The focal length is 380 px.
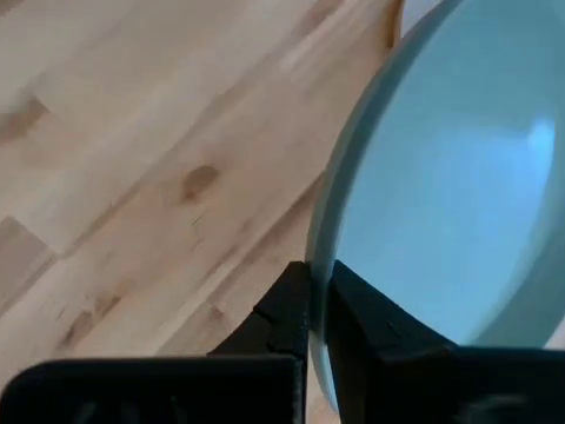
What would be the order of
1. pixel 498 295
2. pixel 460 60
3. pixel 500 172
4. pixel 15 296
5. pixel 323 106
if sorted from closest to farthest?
pixel 460 60 < pixel 500 172 < pixel 498 295 < pixel 15 296 < pixel 323 106

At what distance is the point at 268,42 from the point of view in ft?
0.979

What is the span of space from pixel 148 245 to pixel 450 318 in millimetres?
197

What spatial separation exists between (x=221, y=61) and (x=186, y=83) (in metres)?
0.032

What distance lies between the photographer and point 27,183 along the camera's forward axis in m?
0.238

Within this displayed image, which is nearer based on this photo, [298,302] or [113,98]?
[298,302]

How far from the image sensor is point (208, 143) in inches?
11.12

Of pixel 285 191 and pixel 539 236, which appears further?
pixel 285 191

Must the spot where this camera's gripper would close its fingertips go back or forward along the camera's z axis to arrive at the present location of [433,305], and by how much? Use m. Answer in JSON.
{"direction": "forward", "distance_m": 0.047}

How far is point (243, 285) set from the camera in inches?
11.66

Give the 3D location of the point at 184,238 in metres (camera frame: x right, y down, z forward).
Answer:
(-0.072, 0.019, 0.278)

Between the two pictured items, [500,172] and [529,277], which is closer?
[500,172]

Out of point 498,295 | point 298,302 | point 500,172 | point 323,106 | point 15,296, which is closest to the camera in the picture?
point 298,302

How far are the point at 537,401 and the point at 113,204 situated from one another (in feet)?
0.865

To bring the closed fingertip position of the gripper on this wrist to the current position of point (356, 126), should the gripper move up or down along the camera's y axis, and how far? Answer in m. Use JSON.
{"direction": "up", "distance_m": 0.041}

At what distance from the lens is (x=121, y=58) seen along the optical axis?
0.257m

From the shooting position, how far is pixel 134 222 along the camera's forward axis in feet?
0.868

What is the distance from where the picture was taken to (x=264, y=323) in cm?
6.9

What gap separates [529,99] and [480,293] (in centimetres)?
8.5

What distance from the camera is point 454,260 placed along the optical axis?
15.7cm

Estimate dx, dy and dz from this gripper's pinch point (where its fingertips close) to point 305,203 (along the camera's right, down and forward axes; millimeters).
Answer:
(9, -26, 206)

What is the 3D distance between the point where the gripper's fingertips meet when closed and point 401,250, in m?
0.043

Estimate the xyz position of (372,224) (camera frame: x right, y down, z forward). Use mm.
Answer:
(29, 4, 124)

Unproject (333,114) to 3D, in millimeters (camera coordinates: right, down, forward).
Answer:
(43, -82, 323)

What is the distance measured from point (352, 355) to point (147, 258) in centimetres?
22.4

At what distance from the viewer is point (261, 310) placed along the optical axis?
7.4 centimetres

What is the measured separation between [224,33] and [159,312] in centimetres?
21.1
